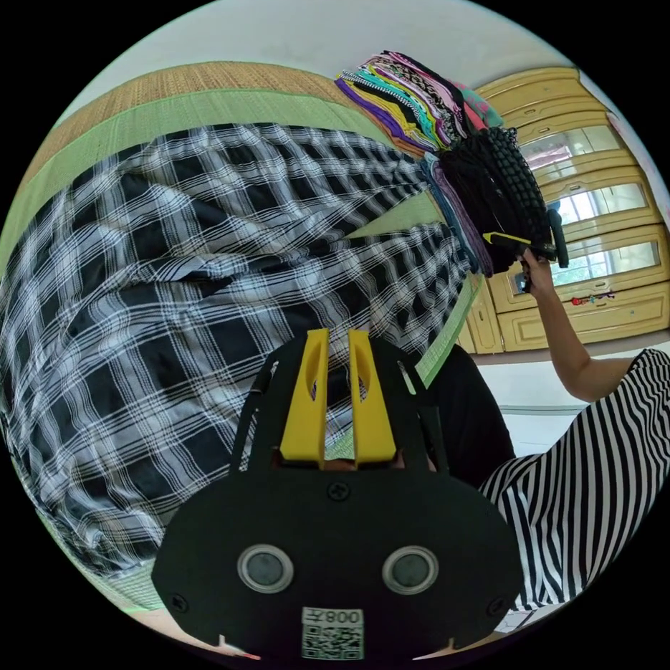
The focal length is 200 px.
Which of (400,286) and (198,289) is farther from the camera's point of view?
(400,286)

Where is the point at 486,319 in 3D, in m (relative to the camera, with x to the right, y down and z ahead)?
(1.152, -0.120, 1.276)

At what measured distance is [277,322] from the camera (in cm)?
18.9

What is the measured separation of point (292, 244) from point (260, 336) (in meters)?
0.11

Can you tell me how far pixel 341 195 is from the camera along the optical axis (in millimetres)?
263

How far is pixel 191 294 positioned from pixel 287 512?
168 millimetres

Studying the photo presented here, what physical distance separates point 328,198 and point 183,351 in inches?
10.13

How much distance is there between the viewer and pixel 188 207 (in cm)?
14.8

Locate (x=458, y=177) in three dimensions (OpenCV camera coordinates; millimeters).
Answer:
(335, -436, 390)

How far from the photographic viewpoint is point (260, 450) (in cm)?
6.0

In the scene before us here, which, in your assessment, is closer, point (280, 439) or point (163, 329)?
point (280, 439)

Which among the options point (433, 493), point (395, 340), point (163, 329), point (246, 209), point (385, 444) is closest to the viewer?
point (433, 493)

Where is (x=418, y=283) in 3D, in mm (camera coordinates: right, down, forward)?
(140, -87, 317)

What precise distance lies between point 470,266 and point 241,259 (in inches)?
24.68

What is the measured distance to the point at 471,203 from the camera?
16.39 inches

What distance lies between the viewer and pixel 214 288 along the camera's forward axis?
15.7 cm

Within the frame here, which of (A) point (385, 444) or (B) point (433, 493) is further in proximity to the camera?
(A) point (385, 444)

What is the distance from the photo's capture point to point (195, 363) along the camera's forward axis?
0.480ft

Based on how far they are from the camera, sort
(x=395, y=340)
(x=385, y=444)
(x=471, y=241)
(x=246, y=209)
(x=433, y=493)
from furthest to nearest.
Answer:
(x=471, y=241) > (x=395, y=340) > (x=246, y=209) > (x=385, y=444) > (x=433, y=493)

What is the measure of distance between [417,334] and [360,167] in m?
0.32

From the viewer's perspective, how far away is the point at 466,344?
1.54 meters

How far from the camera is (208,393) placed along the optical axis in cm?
14.7

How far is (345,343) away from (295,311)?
0.212 feet
